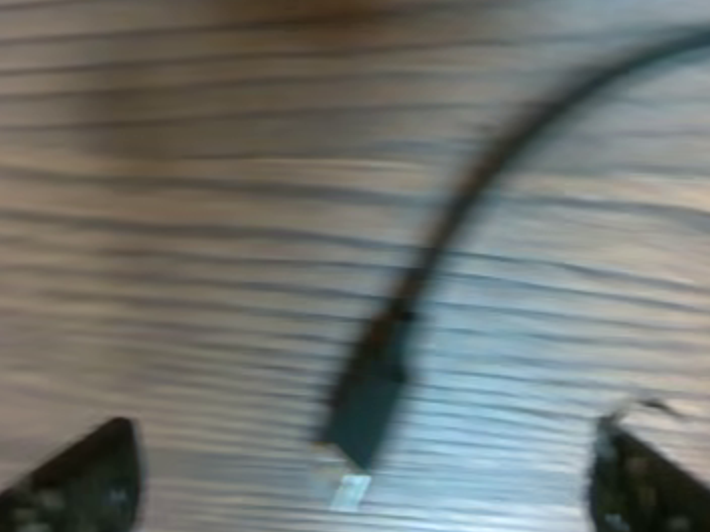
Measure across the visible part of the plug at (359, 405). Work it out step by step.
True size ≈ 1.4 cm
Edge pixels: (334, 396), (393, 418)
Size in pixels = √((393 - 334)² + (418 - 396)²) = 63 px
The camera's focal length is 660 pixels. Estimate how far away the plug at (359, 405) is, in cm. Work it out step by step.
Depth = focal length × true size / size in pixels = 660 × 1.4 / 63 = 14.7 cm
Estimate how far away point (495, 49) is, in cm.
11.3
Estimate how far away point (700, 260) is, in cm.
12.6
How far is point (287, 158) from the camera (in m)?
0.124
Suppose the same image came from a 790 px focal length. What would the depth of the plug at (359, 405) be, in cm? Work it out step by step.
Depth = focal length × true size / size in pixels = 790 × 1.4 / 63 = 17.6 cm
